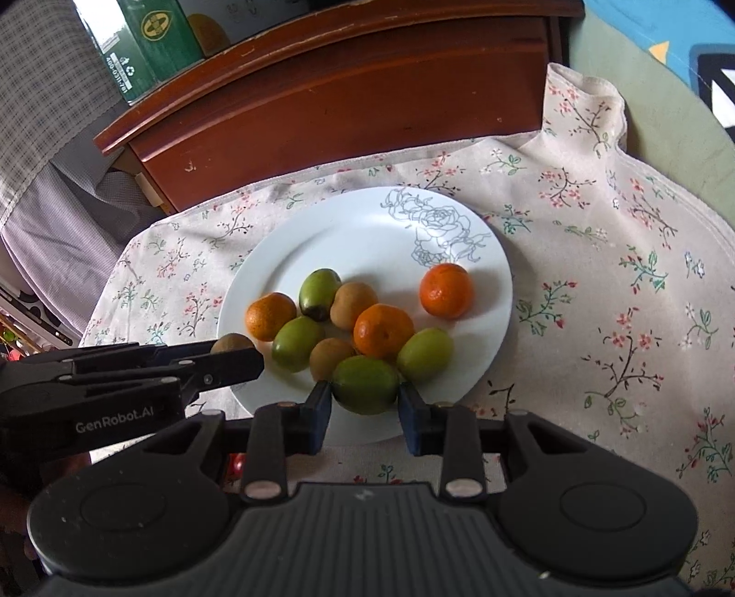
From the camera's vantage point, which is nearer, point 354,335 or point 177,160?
point 354,335

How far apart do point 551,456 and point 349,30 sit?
0.918ft

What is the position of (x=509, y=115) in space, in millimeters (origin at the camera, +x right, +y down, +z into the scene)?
(133, -178, 258)

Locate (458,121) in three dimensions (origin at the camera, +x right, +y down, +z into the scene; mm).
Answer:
(86, -172, 271)

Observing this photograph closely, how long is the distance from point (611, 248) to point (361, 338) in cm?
18.4

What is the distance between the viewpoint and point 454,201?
0.789 feet

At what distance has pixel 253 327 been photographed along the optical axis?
21.1 centimetres

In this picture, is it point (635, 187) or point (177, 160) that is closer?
point (635, 187)

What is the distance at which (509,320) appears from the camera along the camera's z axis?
0.19 m

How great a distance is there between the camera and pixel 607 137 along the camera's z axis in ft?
0.61

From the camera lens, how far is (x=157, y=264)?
35.3 centimetres

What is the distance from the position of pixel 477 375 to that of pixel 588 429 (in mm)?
67

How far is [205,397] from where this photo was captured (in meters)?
0.22

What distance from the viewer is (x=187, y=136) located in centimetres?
28.1

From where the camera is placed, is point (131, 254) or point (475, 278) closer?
point (475, 278)

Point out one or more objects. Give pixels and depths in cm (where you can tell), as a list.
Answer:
- green fruit [365,385]: 13.6 cm
- kiwi [232,343]

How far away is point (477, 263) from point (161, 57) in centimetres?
31.4

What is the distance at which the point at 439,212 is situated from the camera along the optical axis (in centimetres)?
24.2
